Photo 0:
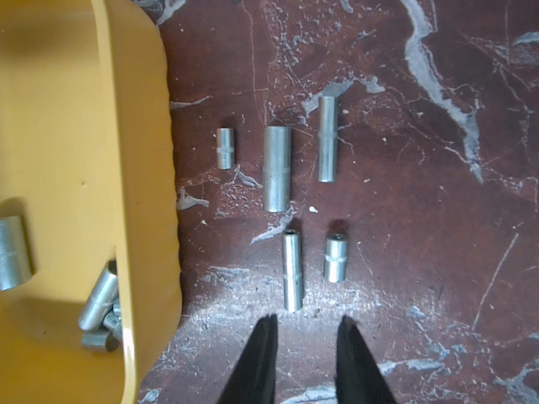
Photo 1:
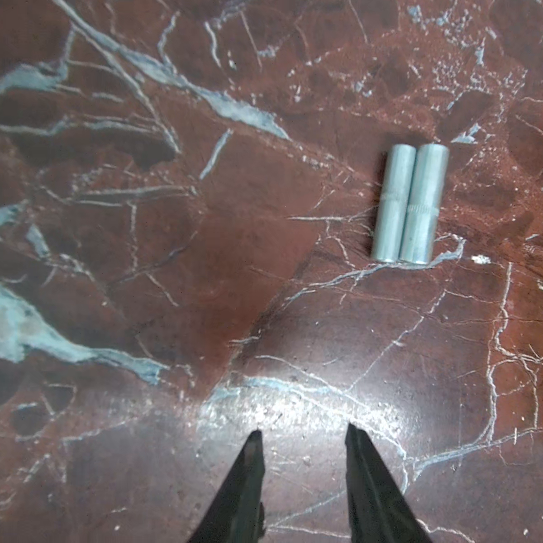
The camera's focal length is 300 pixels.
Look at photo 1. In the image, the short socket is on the right.
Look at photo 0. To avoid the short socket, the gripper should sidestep right.
